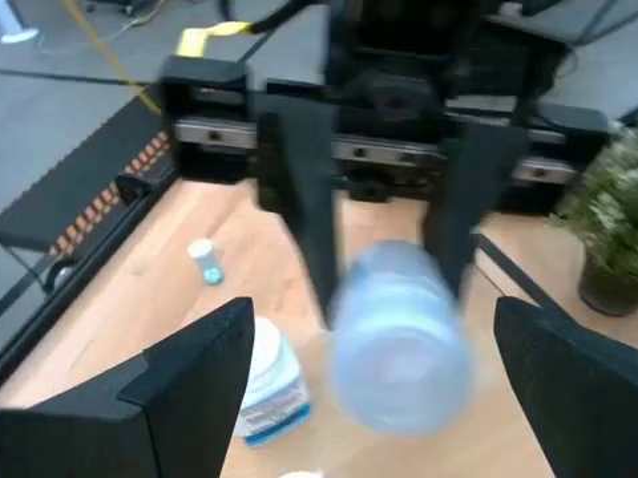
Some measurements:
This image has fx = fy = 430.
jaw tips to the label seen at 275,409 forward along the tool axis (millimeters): 99
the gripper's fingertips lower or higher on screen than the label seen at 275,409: higher
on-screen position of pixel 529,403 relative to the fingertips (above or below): below
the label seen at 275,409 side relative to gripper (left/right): left
